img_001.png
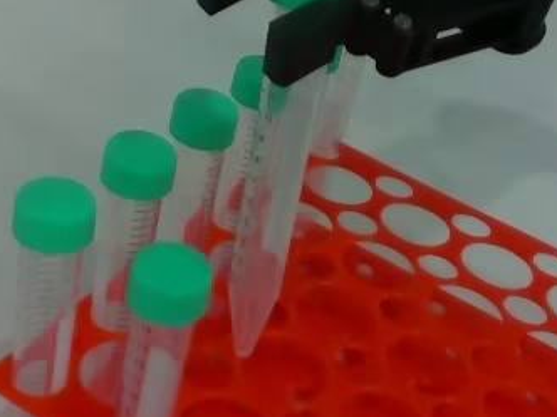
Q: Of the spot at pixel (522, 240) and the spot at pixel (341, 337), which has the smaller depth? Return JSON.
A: {"result": "spot at pixel (341, 337)"}
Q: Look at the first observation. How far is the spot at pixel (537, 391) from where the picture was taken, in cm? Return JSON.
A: {"result_cm": 35.1}
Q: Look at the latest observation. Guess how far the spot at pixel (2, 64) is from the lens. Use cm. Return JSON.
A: {"result_cm": 53.8}
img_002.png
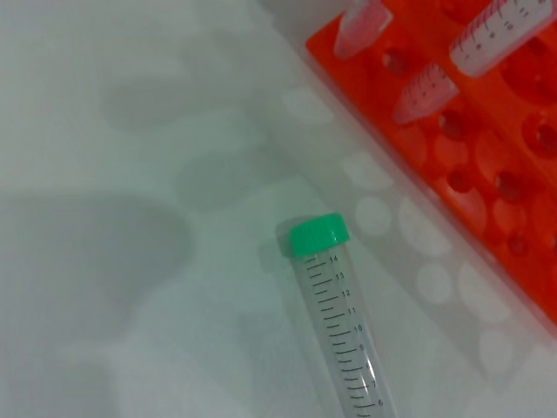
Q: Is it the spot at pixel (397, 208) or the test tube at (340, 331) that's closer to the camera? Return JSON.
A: {"result": "test tube at (340, 331)"}
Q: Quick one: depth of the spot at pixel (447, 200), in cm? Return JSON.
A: {"result_cm": 21.9}
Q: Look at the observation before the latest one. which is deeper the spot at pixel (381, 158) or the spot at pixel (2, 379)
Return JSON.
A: {"result": "spot at pixel (381, 158)"}
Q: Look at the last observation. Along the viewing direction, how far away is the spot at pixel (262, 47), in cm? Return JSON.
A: {"result_cm": 21.9}
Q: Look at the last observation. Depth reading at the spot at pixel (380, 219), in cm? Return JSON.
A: {"result_cm": 21.5}
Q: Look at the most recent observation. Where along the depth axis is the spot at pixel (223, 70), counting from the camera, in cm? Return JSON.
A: {"result_cm": 21.1}
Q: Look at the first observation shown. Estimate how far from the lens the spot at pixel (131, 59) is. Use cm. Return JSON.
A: {"result_cm": 57.4}
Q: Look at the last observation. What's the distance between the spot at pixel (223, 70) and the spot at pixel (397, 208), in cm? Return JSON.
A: {"result_cm": 9.0}
